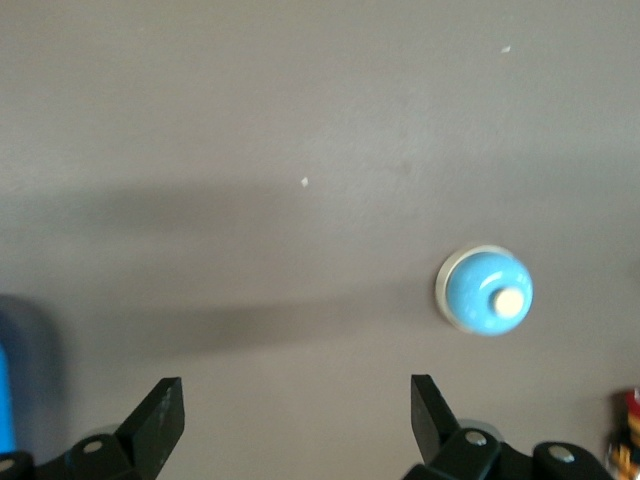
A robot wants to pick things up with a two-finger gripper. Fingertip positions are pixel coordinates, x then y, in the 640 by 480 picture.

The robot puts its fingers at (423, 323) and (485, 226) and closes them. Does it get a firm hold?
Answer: No

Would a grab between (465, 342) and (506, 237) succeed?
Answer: Yes

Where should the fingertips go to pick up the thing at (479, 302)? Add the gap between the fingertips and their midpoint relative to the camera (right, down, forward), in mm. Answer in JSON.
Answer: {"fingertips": [[450, 337], [506, 238]], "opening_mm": 82, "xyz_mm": [113, 34, 280]}

